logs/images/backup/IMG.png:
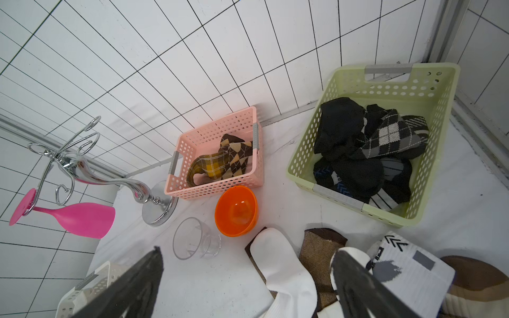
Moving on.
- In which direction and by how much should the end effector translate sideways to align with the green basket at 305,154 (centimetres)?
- 13.1 centimeters to the right.
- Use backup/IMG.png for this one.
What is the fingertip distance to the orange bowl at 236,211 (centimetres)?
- About 36.2 centimeters.
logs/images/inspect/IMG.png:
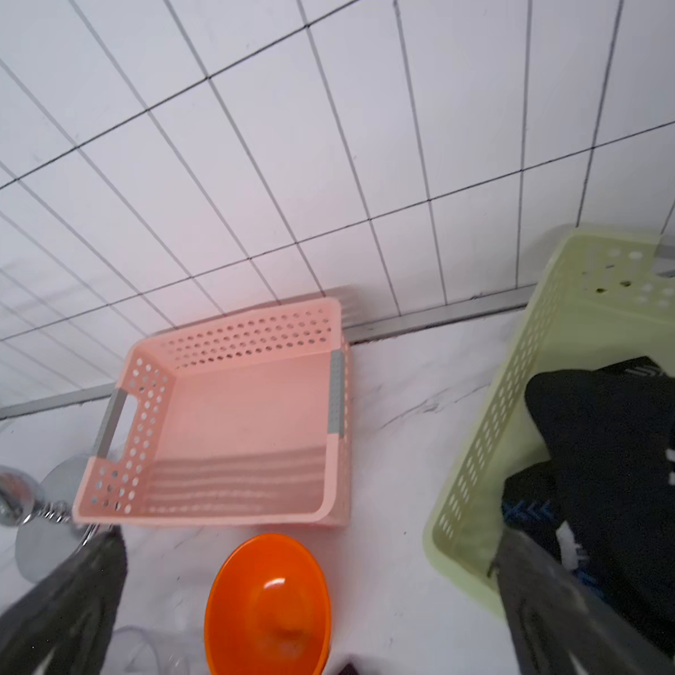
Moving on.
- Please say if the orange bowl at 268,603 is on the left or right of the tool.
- Left.
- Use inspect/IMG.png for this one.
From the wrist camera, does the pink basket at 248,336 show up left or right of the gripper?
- Left.
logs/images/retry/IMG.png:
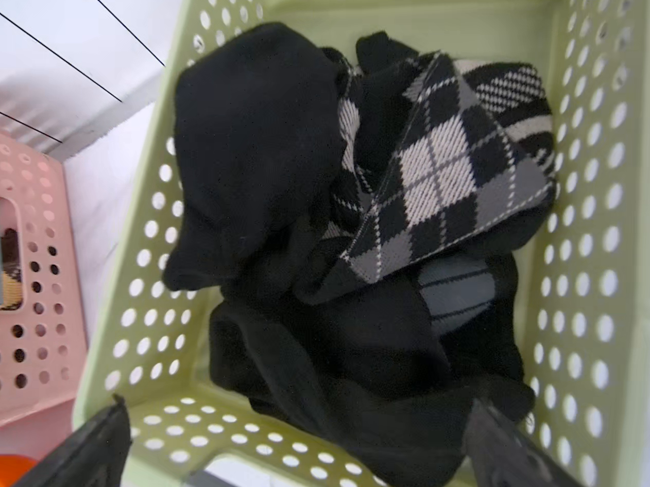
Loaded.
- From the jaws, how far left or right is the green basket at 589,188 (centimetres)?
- 11.8 centimeters to the right.
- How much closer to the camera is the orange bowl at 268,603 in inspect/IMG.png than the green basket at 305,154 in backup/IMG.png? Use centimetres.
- 7.2 centimeters.
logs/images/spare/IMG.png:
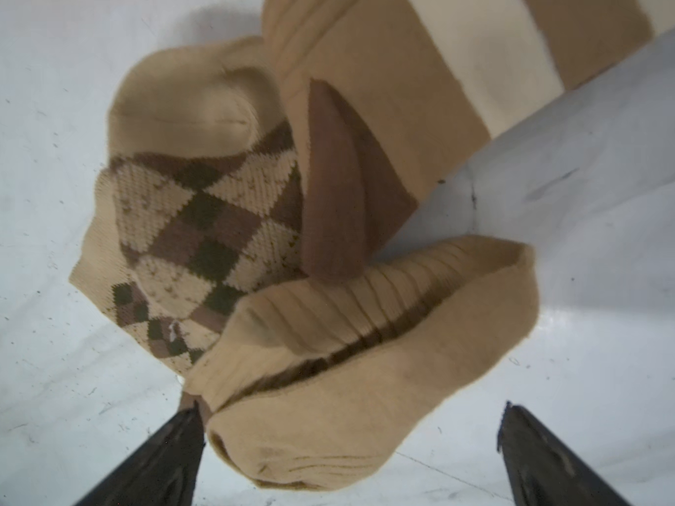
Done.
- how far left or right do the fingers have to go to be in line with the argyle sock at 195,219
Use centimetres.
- 5.1 centimeters to the left.
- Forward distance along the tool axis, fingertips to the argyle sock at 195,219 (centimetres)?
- About 3.7 centimeters.
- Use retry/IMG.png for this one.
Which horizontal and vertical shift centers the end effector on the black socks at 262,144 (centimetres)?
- 1.8 centimeters to the left, 4.9 centimeters up.
